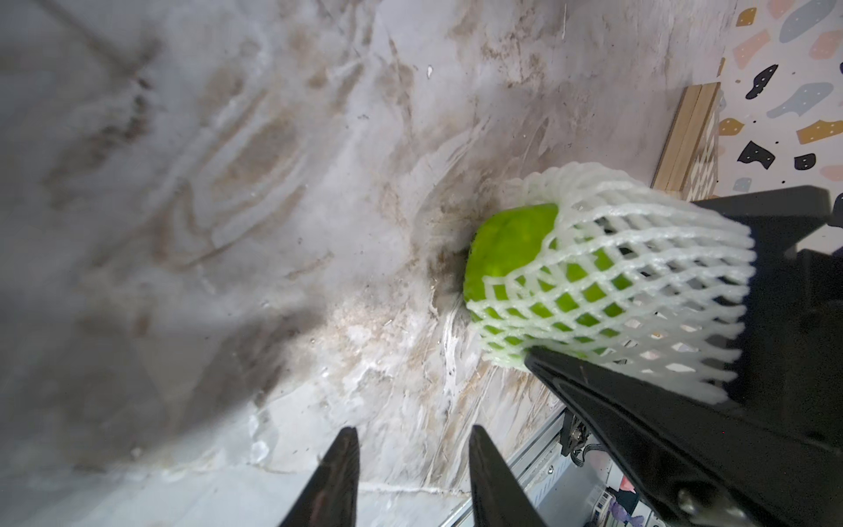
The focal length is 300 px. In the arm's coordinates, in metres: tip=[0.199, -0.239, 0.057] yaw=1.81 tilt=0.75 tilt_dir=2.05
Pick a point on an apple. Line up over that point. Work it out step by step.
Apple: at (506, 255)
Spot straight below the gripper: (347, 374)
Error right in the picture ≈ 0.062 m
Error up in the picture ≈ 0.045 m
Picture right, in the arm's axes = (cos(yaw), sin(yaw)) = (cos(1.81), sin(1.81)) = (-0.237, 0.972)
Picture up, in the arm's axes = (-sin(yaw), cos(yaw)) = (-0.972, -0.237)
Move = error right × picture right + error up × picture up = 0.062 × (-0.237, 0.972) + 0.045 × (-0.972, -0.237) = (-0.058, 0.050) m
Goal = tip + move = (0.199, -0.239) + (-0.058, 0.050) = (0.141, -0.189) m
Length of the move = √((-0.058)² + 0.050²) = 0.077 m
Lined up to begin with (within 0.02 m)? 0.077 ≥ 0.02, so no
